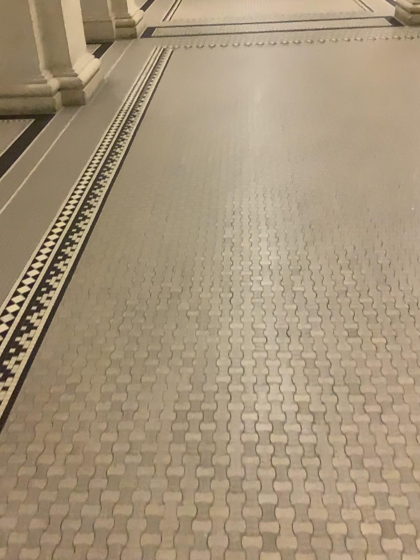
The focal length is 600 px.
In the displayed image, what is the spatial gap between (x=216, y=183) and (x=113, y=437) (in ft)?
5.97

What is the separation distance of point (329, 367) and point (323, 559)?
0.67m

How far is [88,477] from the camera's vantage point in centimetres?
161

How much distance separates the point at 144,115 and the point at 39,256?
2037 mm

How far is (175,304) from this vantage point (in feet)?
7.45

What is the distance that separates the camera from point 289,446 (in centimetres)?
168

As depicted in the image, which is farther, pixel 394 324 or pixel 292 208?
pixel 292 208

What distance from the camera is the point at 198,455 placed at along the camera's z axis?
5.45 ft

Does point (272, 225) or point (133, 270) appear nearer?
point (133, 270)

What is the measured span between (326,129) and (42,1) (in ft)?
7.27

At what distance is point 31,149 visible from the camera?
3.83 meters

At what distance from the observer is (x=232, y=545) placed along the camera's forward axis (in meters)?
1.43

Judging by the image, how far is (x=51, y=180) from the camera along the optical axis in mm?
3363

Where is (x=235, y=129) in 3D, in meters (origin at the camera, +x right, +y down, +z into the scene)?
(0.17, -1.00, 3.97)

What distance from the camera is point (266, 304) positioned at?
7.38 feet

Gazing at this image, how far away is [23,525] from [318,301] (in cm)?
126

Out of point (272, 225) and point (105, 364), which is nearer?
point (105, 364)

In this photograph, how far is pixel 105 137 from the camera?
3.94 metres

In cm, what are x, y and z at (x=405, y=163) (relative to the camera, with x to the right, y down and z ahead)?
(110, -66, 338)

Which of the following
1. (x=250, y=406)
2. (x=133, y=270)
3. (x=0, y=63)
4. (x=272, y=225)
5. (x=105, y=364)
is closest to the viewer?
(x=250, y=406)

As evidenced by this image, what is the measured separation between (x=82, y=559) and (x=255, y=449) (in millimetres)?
523

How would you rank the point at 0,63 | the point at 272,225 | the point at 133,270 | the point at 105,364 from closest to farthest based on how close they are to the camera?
the point at 105,364, the point at 133,270, the point at 272,225, the point at 0,63

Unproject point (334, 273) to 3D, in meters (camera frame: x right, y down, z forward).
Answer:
(0.50, -0.03, 2.42)
